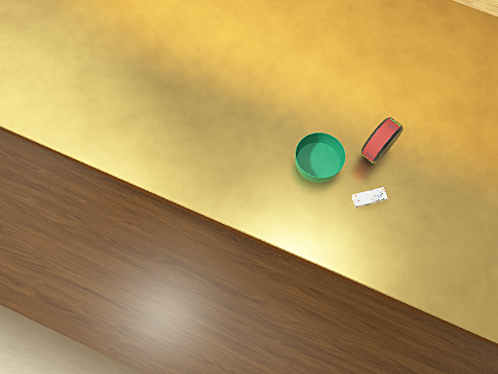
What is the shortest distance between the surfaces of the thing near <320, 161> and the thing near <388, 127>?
0.030 meters

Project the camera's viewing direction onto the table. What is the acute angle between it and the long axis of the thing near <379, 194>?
79 deg

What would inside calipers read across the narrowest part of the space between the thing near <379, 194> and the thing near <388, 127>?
0.047 meters

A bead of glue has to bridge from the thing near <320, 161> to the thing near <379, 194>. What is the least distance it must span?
0.047 meters

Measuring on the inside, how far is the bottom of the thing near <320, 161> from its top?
0.029 meters

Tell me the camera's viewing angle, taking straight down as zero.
23 deg

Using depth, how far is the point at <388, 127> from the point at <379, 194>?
0.121 meters

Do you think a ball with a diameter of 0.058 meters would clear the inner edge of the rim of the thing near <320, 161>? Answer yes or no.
Yes

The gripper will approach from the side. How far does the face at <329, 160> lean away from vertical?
90 deg

